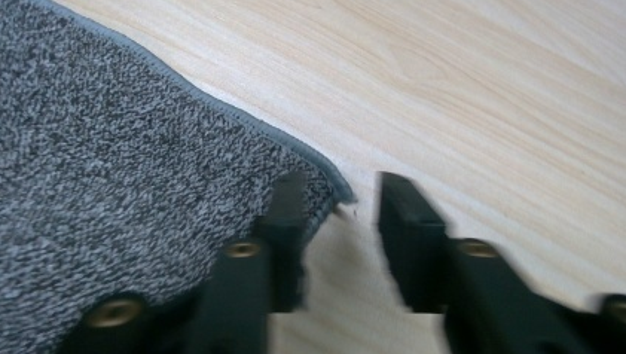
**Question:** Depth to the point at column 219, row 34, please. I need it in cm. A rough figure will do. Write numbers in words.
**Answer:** fifteen centimetres

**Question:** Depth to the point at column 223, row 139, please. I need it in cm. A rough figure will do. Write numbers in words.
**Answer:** eleven centimetres

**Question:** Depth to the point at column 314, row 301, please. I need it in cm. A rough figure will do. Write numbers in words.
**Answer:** eleven centimetres

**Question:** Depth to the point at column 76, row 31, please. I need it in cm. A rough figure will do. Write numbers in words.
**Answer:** twelve centimetres

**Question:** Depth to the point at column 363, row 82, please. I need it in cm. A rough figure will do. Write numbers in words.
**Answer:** fifteen centimetres

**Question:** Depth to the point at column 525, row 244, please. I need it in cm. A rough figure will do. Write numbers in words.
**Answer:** thirteen centimetres

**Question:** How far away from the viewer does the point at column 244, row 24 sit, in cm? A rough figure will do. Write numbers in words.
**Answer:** fifteen centimetres

